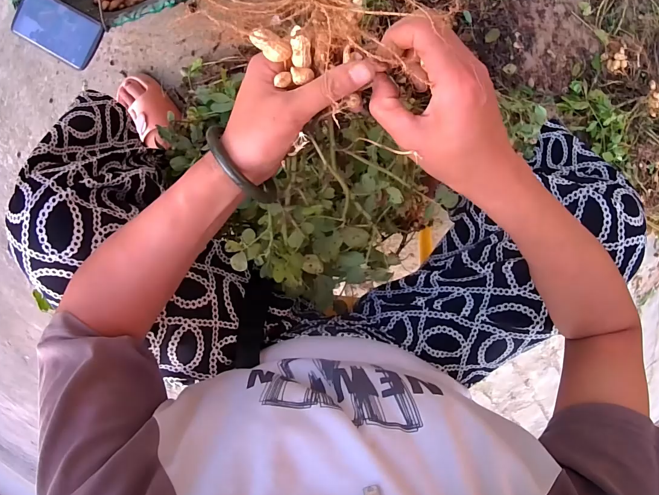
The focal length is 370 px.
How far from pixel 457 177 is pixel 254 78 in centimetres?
15.1

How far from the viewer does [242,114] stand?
0.755 feet

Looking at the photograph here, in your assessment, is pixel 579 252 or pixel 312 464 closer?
pixel 312 464

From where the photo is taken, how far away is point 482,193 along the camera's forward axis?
0.23m

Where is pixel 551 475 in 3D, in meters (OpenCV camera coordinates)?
(0.147, 0.159, 0.182)

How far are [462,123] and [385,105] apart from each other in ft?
0.17

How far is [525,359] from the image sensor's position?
4.175 feet

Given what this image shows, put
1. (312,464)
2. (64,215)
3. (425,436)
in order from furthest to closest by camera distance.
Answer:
1. (64,215)
2. (425,436)
3. (312,464)

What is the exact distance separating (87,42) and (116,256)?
0.37 m

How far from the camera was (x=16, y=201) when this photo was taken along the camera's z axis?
250mm

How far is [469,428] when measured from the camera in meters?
0.23

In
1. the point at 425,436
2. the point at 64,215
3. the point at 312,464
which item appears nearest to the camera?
the point at 312,464

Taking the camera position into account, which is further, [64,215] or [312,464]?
[64,215]

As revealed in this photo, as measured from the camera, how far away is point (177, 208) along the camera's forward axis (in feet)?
0.82

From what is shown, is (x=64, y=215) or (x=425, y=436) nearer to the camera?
(x=425, y=436)

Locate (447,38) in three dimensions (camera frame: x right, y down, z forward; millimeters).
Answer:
(69, -119, 183)

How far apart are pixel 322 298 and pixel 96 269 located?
0.975ft

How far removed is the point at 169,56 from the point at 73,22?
255 millimetres

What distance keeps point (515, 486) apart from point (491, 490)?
1.7 cm

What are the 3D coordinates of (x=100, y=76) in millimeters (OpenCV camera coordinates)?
(-486, -345, 610)

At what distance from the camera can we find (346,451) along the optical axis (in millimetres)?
218

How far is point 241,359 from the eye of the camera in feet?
1.33

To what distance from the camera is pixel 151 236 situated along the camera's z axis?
0.25 m
